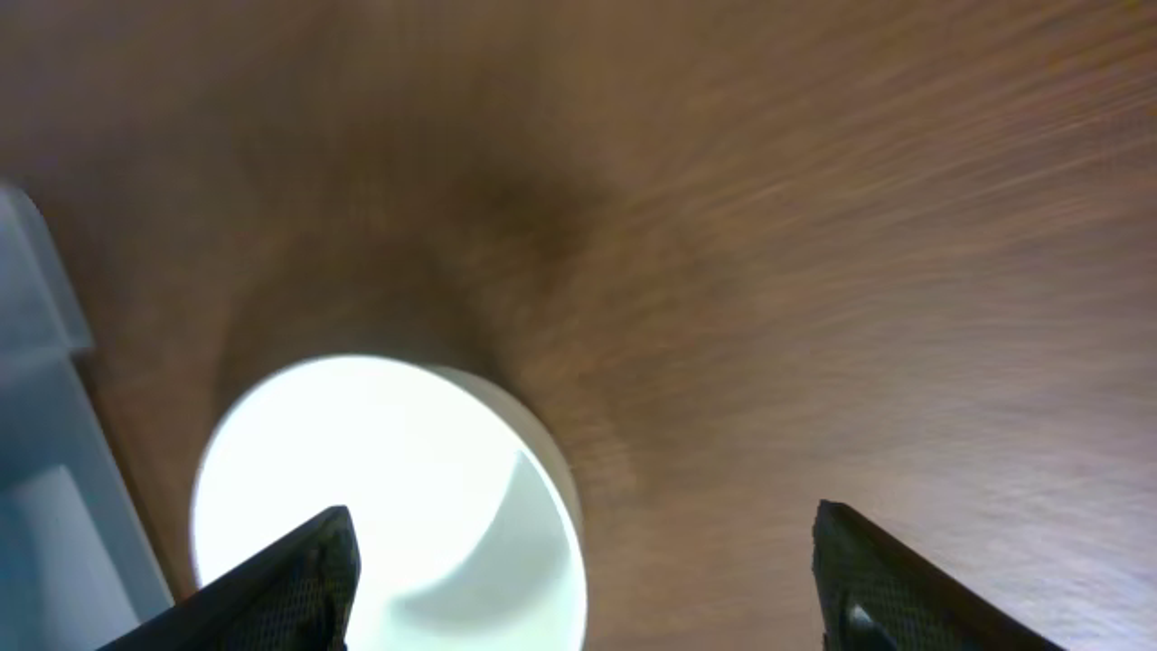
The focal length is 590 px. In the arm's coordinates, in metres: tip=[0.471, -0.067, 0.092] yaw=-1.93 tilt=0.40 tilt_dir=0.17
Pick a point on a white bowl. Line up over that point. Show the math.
White bowl: pixel (395, 440)
Where the gripper would land: (637, 408)
Gap right in the image ≈ -0.084 m
Gap up in the image ≈ -0.015 m
Image right, in the arm's axes = (cos(yaw), sin(yaw)) = (cos(-1.93), sin(-1.93)) = (-0.352, -0.936)
Image up, in the arm's axes = (-sin(yaw), cos(yaw)) = (0.936, -0.352)
Move = gap right · image right + gap up · image up = -0.084 · (-0.352, -0.936) + (-0.015) · (0.936, -0.352) = (0.016, 0.084) m
Goal = tip + move = (0.471, -0.067) + (0.016, 0.084) = (0.487, 0.017) m
Distance to move = √(0.016² + 0.084²) = 0.086 m
Lined up to begin with (within 0.02 m)? 0.086 ≥ 0.02, so no
